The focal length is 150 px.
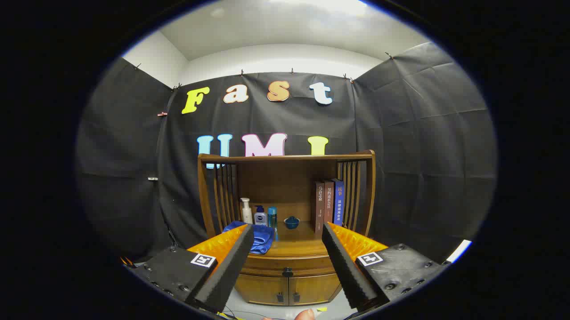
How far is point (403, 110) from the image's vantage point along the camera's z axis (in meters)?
0.697

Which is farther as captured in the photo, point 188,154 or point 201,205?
point 188,154

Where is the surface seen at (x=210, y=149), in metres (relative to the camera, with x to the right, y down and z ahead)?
(-0.619, -0.149, 1.042)

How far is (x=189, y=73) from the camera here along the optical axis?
1.132 meters

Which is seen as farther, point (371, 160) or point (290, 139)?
point (290, 139)

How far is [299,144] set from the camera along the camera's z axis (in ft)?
3.662

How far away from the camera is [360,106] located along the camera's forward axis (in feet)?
3.691

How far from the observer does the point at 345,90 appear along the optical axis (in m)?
1.204

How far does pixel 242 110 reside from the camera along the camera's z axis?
3.629ft

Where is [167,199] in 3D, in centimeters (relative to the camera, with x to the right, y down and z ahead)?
(-109.7, 34.8, 94.2)

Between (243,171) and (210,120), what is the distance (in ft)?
2.359

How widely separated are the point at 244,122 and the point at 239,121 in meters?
0.044

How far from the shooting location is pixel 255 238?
1.445 feet

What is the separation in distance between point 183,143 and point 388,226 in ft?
5.905

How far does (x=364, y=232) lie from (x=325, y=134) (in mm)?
924

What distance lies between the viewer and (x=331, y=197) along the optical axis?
1.876 feet

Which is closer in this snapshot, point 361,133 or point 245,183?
point 245,183
